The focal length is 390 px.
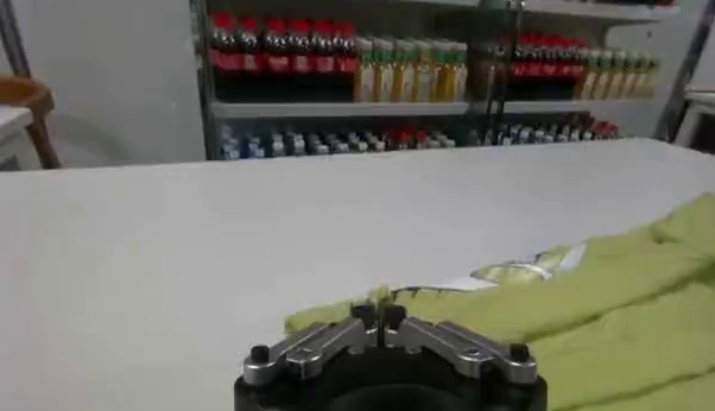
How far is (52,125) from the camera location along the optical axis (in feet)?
5.090

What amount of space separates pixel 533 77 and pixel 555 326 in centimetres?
150.1

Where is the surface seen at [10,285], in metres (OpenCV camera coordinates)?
(-0.244, 0.056, 0.269)

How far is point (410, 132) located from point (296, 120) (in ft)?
1.397

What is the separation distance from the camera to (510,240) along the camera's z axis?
370 millimetres

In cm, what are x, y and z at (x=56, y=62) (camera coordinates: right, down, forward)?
(-114.2, -54.2, 147.6)

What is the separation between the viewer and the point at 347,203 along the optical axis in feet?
1.402

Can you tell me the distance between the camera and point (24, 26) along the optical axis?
1.409m

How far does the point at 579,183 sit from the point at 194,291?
0.496 m

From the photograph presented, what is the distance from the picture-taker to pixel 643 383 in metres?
0.219

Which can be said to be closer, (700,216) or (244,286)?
(244,286)

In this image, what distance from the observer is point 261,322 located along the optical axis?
0.251 meters

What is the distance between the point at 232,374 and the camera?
21.1cm

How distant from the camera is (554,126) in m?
1.808

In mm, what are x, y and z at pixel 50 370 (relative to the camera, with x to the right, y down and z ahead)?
(-166, 89, 207)

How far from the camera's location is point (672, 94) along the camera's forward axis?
100.63 inches

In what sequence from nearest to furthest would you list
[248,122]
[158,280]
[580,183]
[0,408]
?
1. [0,408]
2. [158,280]
3. [580,183]
4. [248,122]

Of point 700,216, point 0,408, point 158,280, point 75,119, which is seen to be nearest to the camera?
point 0,408

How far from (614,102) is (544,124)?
28.1cm

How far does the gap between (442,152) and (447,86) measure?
89.1 cm

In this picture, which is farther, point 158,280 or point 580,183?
point 580,183

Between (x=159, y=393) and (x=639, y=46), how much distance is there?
2.649 m

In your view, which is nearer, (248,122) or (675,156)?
(675,156)
